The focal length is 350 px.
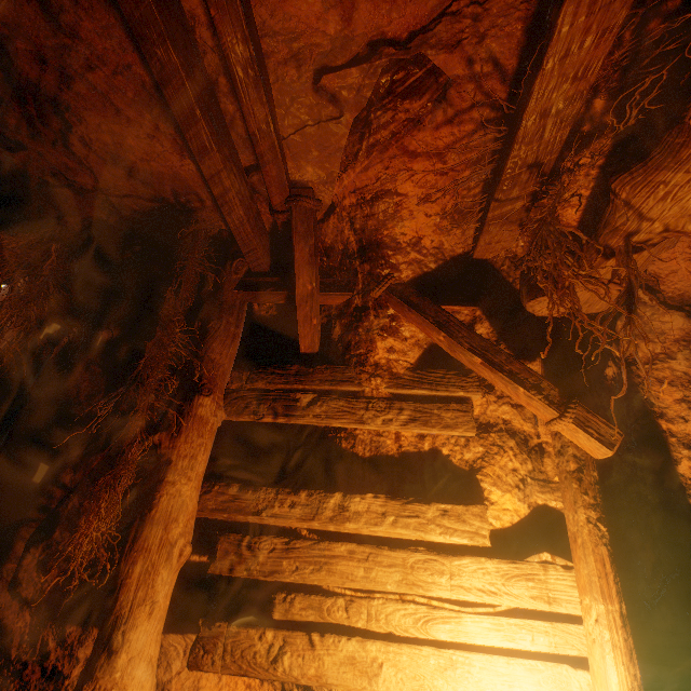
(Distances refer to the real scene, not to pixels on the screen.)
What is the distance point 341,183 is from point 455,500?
7.92ft

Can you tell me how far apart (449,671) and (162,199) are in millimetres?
3836

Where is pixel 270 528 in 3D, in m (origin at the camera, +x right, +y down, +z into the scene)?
(-0.59, 1.44, 2.72)

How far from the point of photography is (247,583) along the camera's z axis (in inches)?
103

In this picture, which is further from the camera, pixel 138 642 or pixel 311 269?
pixel 311 269

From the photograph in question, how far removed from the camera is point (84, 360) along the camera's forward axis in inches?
131

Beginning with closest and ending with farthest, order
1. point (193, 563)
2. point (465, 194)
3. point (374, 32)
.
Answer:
point (374, 32) < point (465, 194) < point (193, 563)

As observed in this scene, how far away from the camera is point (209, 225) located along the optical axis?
9.92ft

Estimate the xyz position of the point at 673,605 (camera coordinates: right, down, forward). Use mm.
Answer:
(2097, 1662, 2211)

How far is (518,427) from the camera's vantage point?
8.20ft

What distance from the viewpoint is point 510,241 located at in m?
2.60

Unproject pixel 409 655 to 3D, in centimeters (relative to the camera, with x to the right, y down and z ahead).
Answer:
(37, 180, 201)

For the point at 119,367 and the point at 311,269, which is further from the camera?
the point at 119,367

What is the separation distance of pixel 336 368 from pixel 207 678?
239 cm

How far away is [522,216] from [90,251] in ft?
11.9

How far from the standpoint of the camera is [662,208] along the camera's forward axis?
1.73 m

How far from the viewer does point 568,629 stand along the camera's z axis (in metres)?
2.01

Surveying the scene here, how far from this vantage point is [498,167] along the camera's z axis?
2.20m

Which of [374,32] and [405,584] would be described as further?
[405,584]

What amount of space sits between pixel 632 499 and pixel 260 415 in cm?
269

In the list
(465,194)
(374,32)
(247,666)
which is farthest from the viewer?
(465,194)

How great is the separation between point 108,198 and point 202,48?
1.56 m

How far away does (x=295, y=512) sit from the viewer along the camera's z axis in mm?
2389
